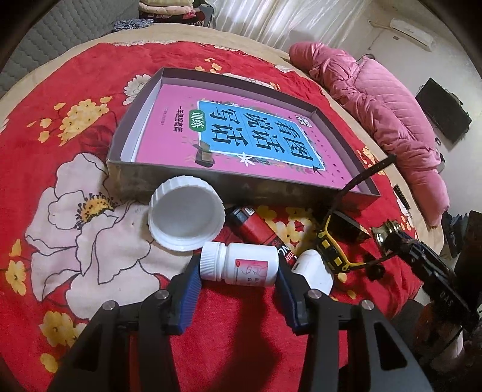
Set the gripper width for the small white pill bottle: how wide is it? 1.0 inches
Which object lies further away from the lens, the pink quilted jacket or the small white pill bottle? The pink quilted jacket is deeper.
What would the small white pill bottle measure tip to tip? Maybe 1.8 inches.
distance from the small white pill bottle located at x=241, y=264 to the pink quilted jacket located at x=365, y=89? approx 40.8 inches
